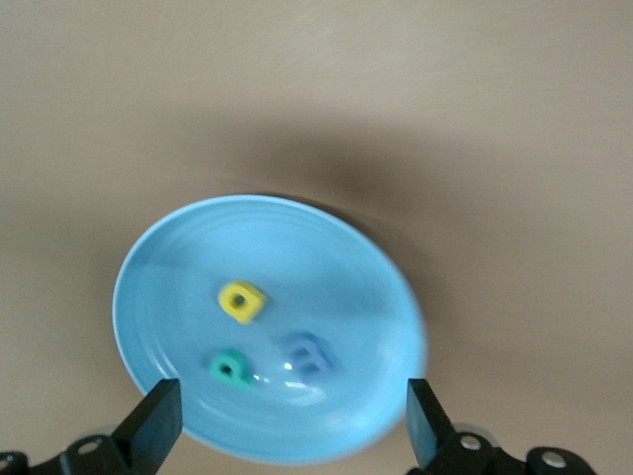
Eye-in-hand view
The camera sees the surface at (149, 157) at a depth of 0.235 m.
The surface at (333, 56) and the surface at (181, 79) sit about 0.087 m from each other.
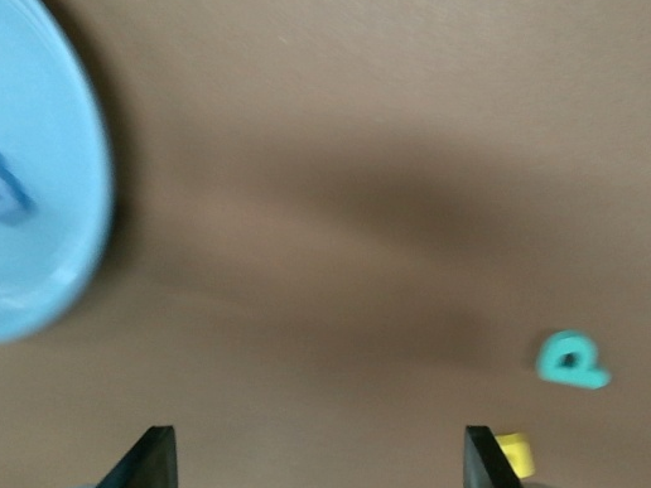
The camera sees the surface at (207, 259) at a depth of 0.249 m.
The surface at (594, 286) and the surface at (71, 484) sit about 0.331 m from each other.
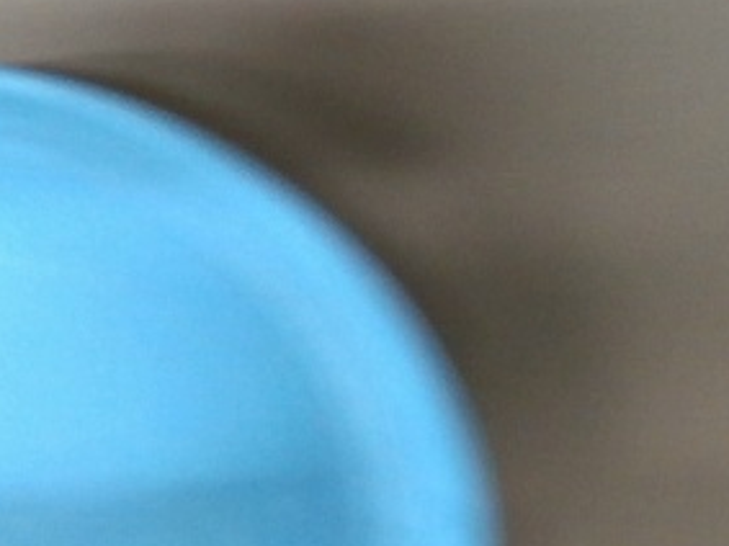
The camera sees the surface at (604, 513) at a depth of 0.215 m.
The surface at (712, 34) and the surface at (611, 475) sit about 0.086 m from each other.
